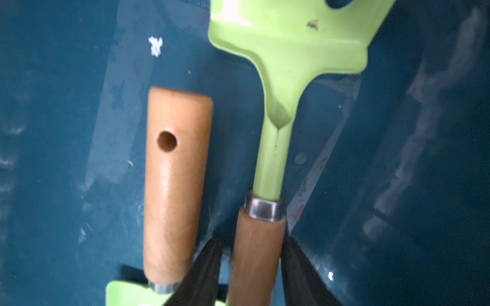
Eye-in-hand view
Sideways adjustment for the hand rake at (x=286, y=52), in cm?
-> 1.6 centimetres right
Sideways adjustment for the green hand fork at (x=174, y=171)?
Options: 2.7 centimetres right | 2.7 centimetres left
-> 2.7 centimetres left
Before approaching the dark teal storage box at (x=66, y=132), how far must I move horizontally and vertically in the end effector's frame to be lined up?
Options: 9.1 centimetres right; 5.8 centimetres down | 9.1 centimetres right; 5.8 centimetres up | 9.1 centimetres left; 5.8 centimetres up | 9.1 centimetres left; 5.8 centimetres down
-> 9.1 centimetres left; 5.8 centimetres up
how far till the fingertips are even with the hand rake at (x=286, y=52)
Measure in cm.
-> 2.1 centimetres
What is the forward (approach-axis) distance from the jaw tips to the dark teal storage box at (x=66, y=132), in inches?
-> 0.7 inches
